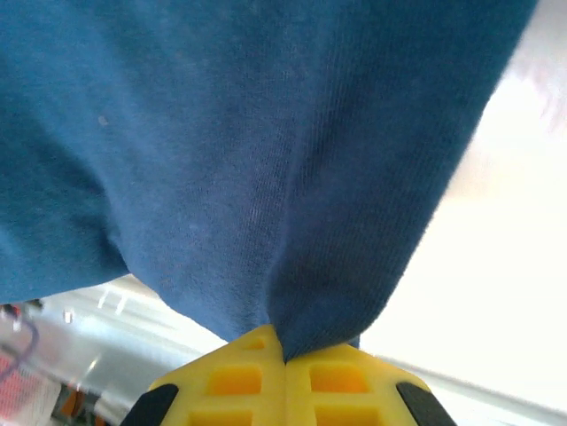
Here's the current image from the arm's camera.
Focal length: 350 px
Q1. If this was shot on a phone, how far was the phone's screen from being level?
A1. roughly 49 deg

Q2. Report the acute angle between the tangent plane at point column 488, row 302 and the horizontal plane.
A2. roughly 0 deg

